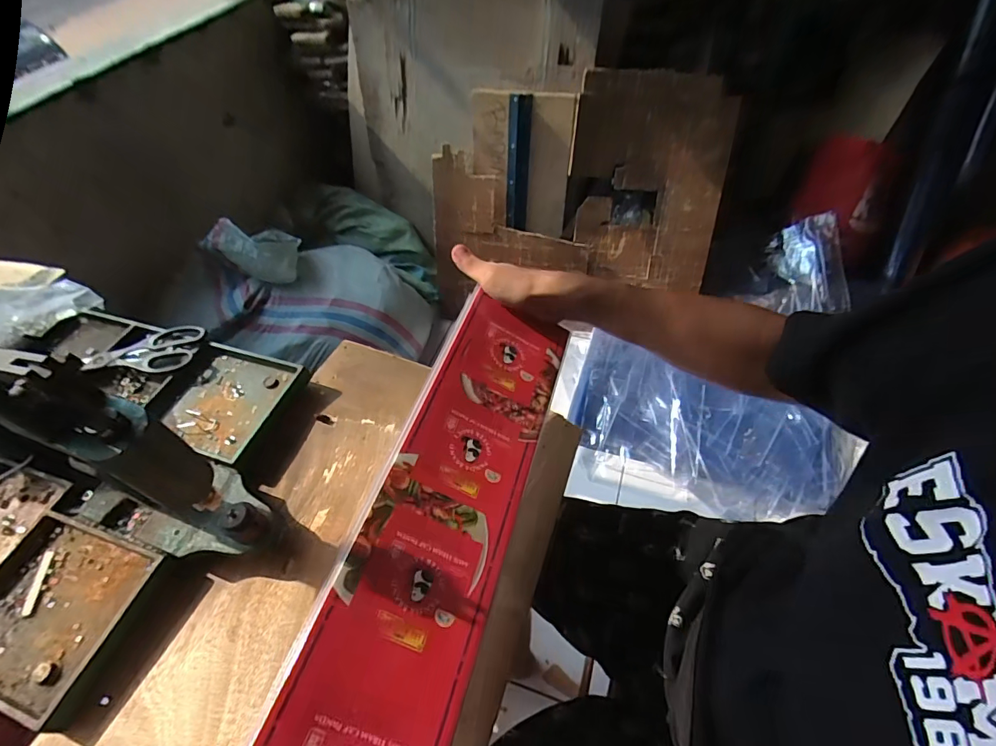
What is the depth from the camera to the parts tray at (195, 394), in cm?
55.7
